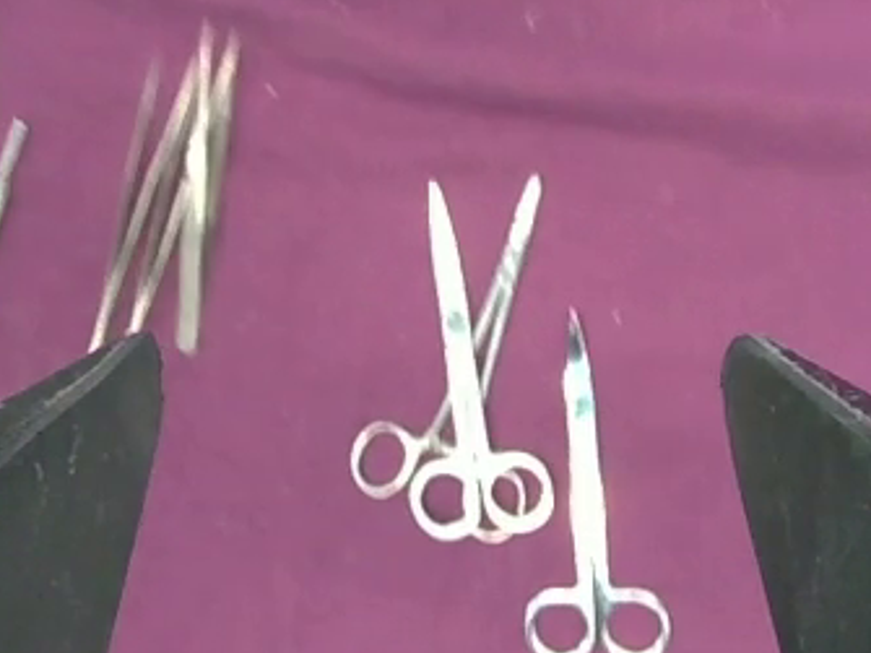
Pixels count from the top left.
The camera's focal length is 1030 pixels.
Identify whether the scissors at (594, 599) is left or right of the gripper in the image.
Right
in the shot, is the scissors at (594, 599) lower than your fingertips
Yes
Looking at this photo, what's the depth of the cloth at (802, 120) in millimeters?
387mm
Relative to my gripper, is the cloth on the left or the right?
Right
